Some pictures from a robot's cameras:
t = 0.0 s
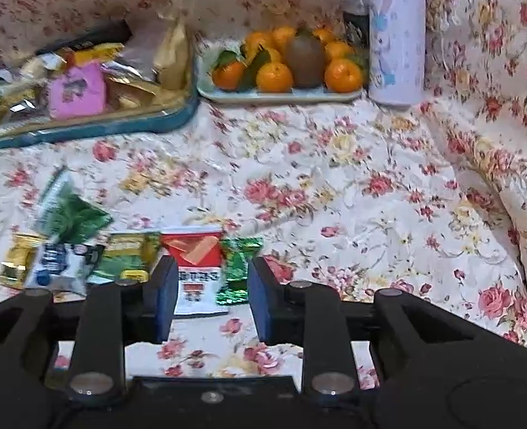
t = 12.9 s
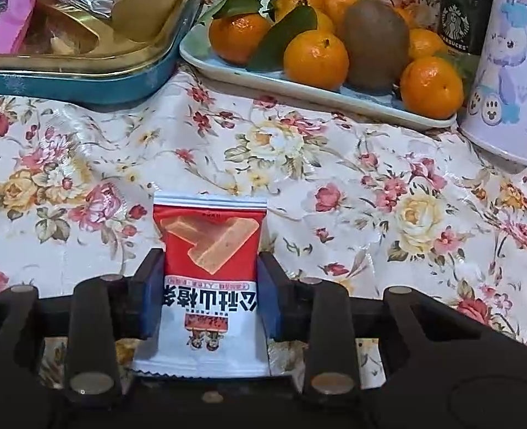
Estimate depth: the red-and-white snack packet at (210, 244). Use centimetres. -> 14.6
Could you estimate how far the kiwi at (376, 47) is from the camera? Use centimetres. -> 23.7
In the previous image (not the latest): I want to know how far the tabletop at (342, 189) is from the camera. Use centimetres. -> 35.8
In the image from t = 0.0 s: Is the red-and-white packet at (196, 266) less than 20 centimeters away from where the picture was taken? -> No
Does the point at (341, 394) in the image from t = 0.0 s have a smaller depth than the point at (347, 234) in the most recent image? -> Yes
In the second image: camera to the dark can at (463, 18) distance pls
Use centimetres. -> 24.8
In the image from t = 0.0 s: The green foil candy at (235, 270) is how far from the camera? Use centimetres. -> 29.1
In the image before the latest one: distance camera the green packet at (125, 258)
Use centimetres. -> 29.1
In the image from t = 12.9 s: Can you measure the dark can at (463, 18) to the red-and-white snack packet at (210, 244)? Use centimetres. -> 24.4
